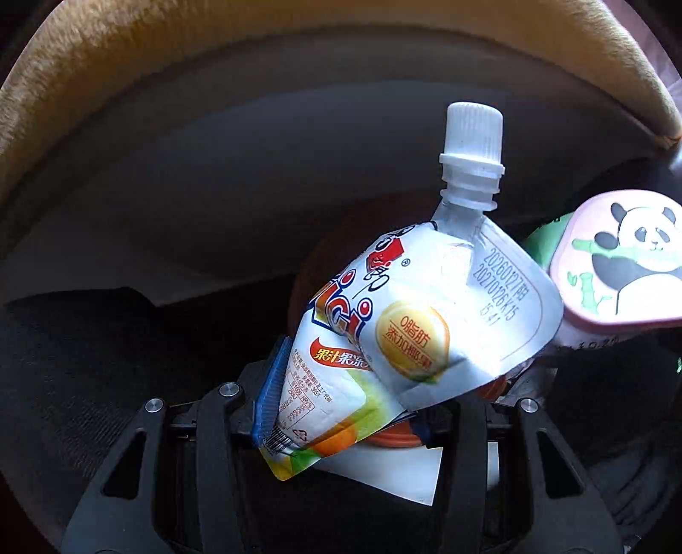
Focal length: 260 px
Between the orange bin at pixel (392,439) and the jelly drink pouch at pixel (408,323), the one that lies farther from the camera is the orange bin.
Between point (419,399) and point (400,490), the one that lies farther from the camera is point (400,490).
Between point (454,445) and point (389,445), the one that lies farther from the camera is point (389,445).
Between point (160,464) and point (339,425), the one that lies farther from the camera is point (339,425).
